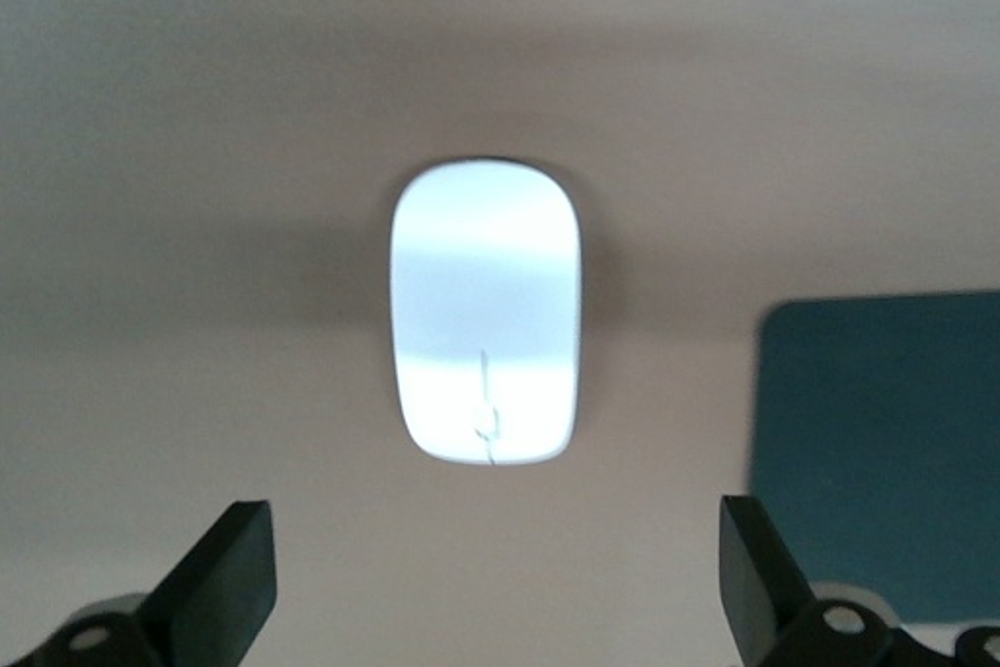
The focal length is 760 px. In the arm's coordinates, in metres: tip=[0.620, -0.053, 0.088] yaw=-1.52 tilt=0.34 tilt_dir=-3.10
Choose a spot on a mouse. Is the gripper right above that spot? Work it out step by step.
Mouse: pixel (486, 346)
Spot straight below the gripper: (515, 310)
Gap right in the picture ≈ -0.011 m
Gap up in the picture ≈ -0.012 m
Picture right, in the arm's axes = (cos(yaw), sin(yaw)) = (cos(-1.52), sin(-1.52)) = (0.051, -0.999)
Picture up, in the arm's axes = (-sin(yaw), cos(yaw)) = (0.999, 0.051)
Move = gap right * picture right + gap up * picture up = -0.011 * (0.051, -0.999) + (-0.012) * (0.999, 0.051) = (-0.013, 0.010) m
New position = tip + move = (0.620, -0.053) + (-0.013, 0.010) = (0.607, -0.043) m
Length of the move = sqrt((-0.013)^2 + 0.010^2) = 0.016 m
Lined up (within 0.02 m)? 0.016 < 0.02, so yes
